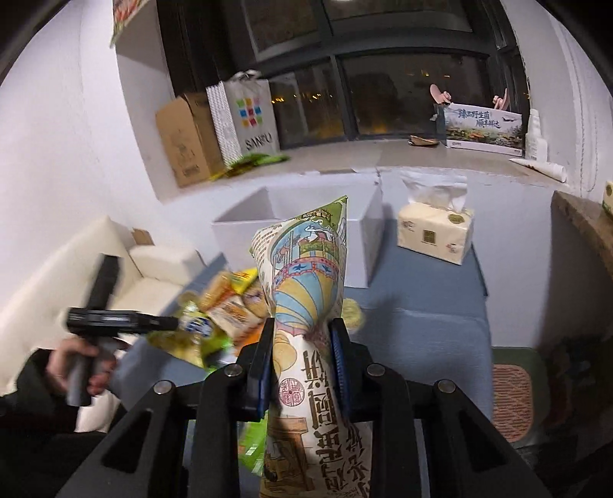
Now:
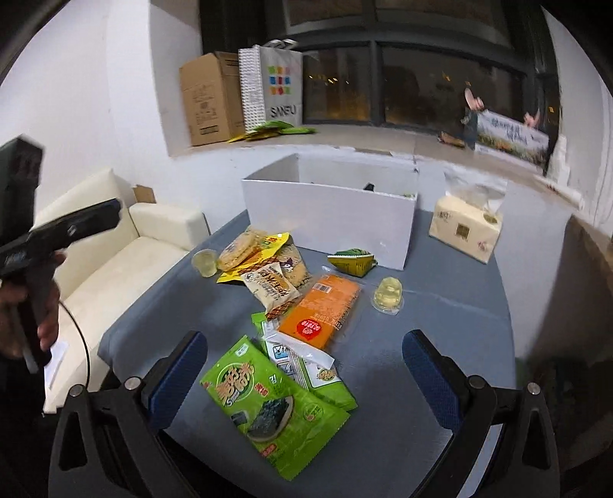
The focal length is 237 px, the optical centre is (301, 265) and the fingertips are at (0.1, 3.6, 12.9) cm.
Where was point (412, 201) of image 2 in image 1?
[359, 221]
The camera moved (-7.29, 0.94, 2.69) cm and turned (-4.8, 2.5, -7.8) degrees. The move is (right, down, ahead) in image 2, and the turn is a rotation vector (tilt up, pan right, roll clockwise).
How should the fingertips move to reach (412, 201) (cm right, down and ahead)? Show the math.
Same point in image 1: (359, 221)
Lens distortion: too large to triangulate
Depth ≈ 27.0 cm
Right of the camera ≈ 14.1 cm
Down from the camera ≈ -8.1 cm
Offset = (right, down, depth) - fingertips = (14.1, -8.1, 27.0) - (0.1, 3.6, 12.9) = (14.0, -11.7, 14.1) cm
Would closing now pinch that exact spot? no
